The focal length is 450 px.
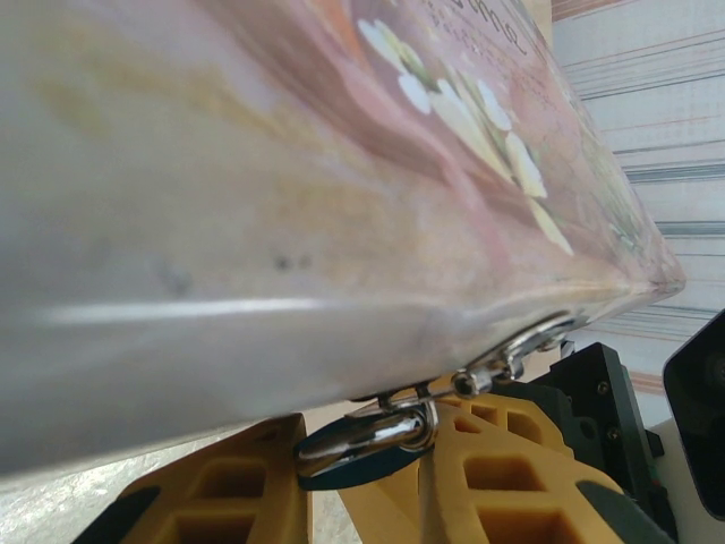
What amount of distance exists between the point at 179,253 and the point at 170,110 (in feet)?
0.04

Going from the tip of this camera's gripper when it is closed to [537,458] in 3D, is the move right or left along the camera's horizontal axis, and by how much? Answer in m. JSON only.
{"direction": "right", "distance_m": 0.026}

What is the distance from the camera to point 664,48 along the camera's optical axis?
52.7 centimetres

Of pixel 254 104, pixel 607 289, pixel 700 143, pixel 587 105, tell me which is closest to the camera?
pixel 254 104

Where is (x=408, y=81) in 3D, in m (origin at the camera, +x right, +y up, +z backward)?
(0.008, 0.030, -0.069)

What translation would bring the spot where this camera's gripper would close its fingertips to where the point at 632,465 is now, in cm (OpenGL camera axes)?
(7.9, -2.2, -3.7)

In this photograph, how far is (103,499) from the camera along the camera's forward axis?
16.7 centimetres

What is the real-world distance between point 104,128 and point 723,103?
67.4 cm

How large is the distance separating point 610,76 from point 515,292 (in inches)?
24.95

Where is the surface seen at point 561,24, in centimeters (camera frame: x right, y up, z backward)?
(26.7, 32.6, -57.9)

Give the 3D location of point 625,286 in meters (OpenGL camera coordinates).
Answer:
(0.064, -0.003, -0.106)

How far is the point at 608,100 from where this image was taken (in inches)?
22.57

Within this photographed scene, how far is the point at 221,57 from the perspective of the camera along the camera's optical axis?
4.3 centimetres

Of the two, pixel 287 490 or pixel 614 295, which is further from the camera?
pixel 614 295

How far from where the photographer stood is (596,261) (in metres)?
0.10

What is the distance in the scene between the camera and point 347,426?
6.9 centimetres

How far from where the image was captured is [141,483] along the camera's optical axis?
6.5cm

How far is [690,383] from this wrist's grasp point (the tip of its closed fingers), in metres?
0.09

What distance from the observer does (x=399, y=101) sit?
0.07 metres

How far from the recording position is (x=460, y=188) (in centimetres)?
6.8

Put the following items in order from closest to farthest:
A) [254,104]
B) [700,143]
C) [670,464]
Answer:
[254,104], [670,464], [700,143]

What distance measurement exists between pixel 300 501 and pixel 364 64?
0.07m

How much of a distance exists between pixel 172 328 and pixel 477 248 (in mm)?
44

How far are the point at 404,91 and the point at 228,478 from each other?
0.221 feet

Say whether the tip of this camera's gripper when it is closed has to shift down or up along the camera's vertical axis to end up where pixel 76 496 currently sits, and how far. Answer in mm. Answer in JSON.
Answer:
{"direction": "down", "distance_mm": 47}

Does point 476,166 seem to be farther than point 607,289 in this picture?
No

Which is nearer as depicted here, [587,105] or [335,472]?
[335,472]
